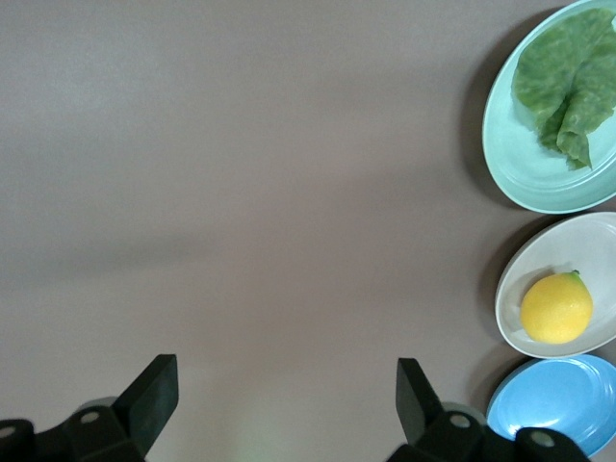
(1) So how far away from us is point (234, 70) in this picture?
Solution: around 13.4 in
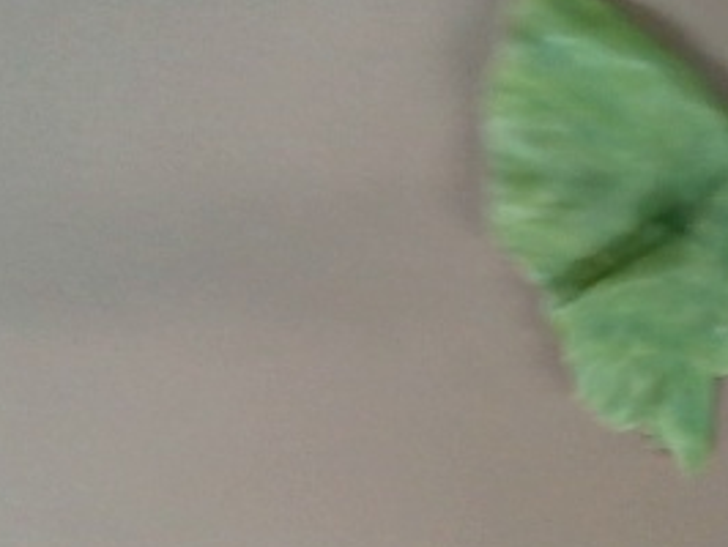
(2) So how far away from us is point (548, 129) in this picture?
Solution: around 9.9 in
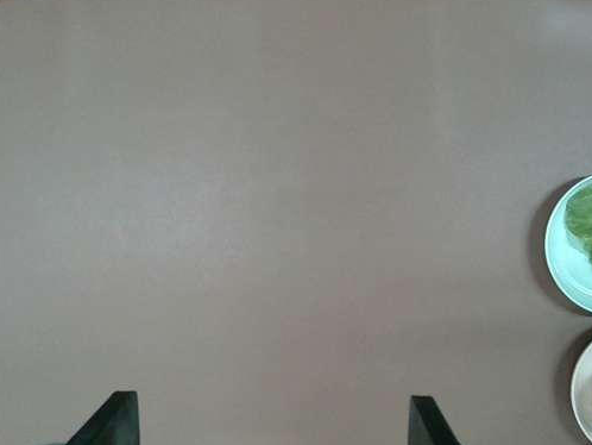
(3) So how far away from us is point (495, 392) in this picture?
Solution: around 25.1 in
